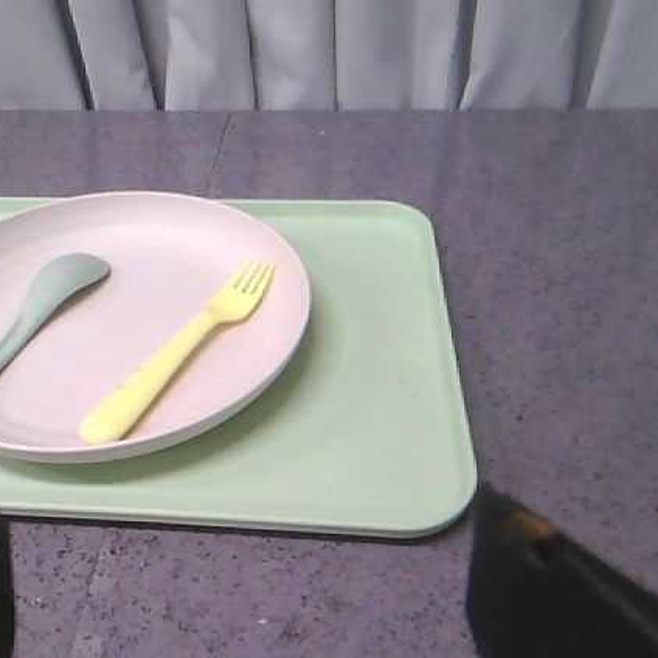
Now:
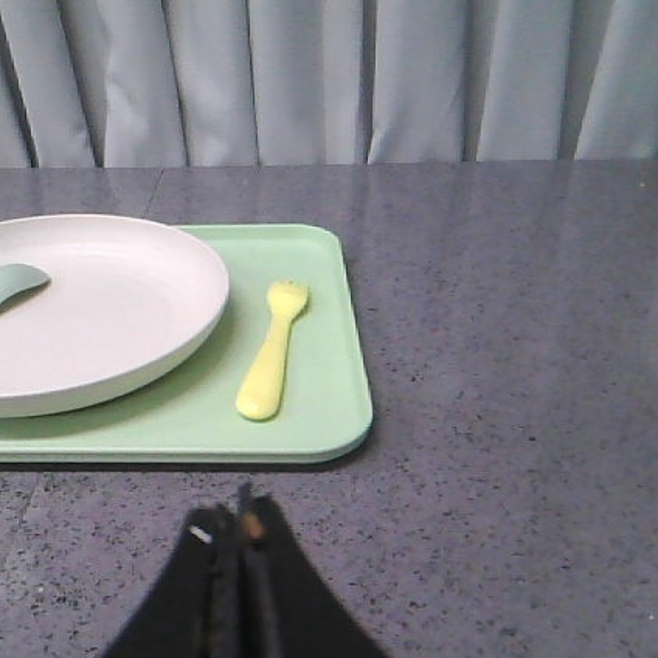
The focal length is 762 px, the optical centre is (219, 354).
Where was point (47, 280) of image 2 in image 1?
[108, 271]
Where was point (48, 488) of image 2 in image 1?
[115, 549]
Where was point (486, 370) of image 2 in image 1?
[604, 409]
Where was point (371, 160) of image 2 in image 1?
[465, 105]
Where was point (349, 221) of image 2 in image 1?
[441, 190]
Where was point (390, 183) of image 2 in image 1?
[487, 139]
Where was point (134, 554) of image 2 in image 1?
[209, 648]
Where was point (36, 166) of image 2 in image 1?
[92, 108]
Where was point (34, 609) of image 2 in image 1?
out of view
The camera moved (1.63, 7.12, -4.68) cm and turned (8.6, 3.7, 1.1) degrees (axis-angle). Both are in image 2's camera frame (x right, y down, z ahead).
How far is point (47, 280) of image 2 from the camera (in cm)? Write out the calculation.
In image 1: (108, 271)
Lens distortion: small
Corrected for the turn = (108, 271) rotated by (-8.6, -3.7, -1.1) degrees = (57, 388)
Parallax in y = 388 - 280 = 108 px
Pixels from centre = 388 - 354 = 34 px
Depth = (focal length * move down - pixels from centre * move ahead) / parallax = (762 * 7.12 - 34 * (-4.68)) / 108 = (5425.44 - (-159.12)) / 108 = 5584.56 / 108 = 51.7 cm
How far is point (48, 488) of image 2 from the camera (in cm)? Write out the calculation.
In image 1: (115, 549)
Lens distortion: small
Corrected for the turn = (115, 549) rotated by (-8.6, -3.7, -1.1) degrees = (63, 682)
Parallax in y = 682 - 488 = 194 px
Pixels from centre = 682 - 354 = 328 px
Depth = (focal length * move down - pixels from centre * move ahead) / parallax = (762 * 7.12 - 328 * (-4.68)) / 194 = (5425.44 - (-1535.04)) / 194 = 6960.48 / 194 = 35.9 cm
